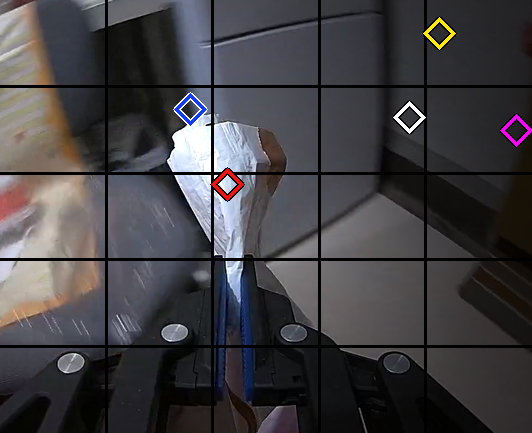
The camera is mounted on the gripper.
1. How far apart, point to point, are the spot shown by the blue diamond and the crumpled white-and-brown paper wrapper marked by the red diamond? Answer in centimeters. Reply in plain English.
Just about 70.0 centimetres.
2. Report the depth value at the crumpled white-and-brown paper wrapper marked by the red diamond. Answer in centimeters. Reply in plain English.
It's 11.4 centimetres away.
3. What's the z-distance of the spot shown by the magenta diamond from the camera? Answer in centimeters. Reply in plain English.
That's 64.8 centimetres.
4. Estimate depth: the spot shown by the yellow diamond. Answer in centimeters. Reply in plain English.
69.7 centimetres.
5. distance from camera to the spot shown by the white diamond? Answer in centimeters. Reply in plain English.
It's roughly 92.9 centimetres from the lens.
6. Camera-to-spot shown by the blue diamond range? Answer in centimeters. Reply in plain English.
75.0 centimetres, roughly.
